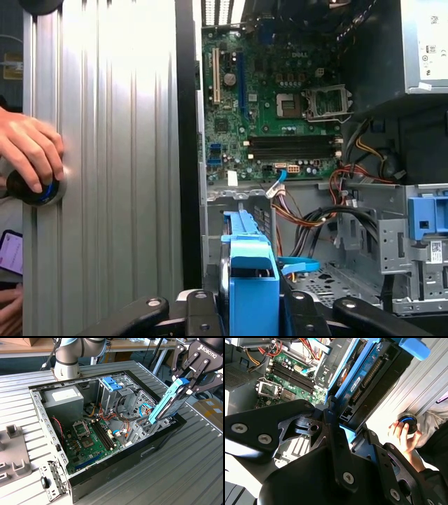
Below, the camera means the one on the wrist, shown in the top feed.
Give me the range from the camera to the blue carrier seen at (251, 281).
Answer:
4.4 in
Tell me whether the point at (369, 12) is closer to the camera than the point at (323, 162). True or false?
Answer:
true
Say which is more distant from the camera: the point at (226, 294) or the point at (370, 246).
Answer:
the point at (370, 246)
